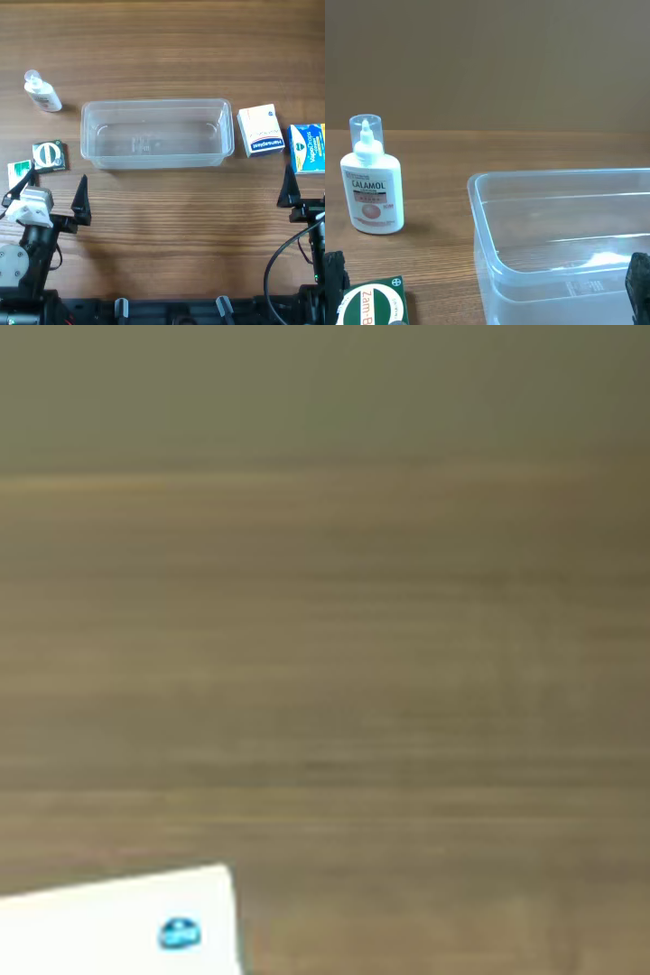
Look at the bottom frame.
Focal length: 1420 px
What distance is there between the spot at pixel [150, 802] and the spot at pixel [307, 383], in cm? Leave out the unit.
Answer: 25.1
Estimate the camera's range to the spot at pixel [560, 832]. (Unit: cm) Leave out the unit.
Answer: 41.4
is the spot at pixel [307, 383] further away than 130 cm from cam
Answer: no
